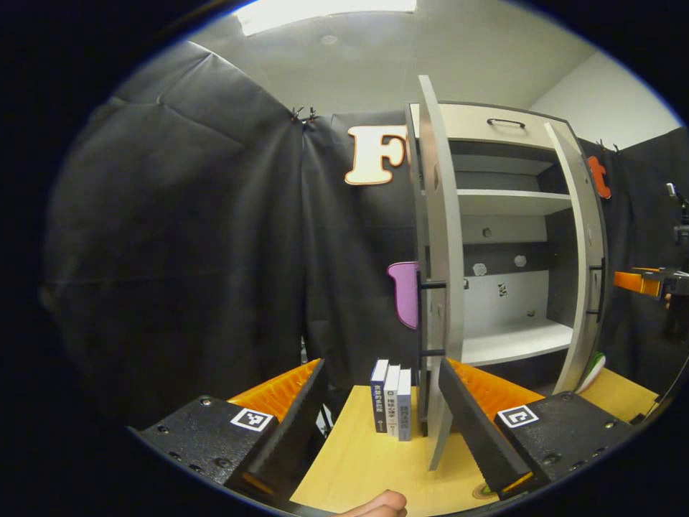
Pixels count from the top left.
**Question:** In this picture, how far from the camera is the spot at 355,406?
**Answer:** 70.7 cm.

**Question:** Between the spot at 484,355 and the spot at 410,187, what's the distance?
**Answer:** 68.2 cm.

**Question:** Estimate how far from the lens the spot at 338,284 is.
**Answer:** 86.3 cm.

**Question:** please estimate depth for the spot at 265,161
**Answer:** 64.9 cm.

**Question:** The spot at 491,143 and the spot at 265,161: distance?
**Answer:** 66.2 cm.

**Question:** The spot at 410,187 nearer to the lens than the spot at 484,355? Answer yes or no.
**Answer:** No.

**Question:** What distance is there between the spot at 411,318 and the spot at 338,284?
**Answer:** 31.7 cm.

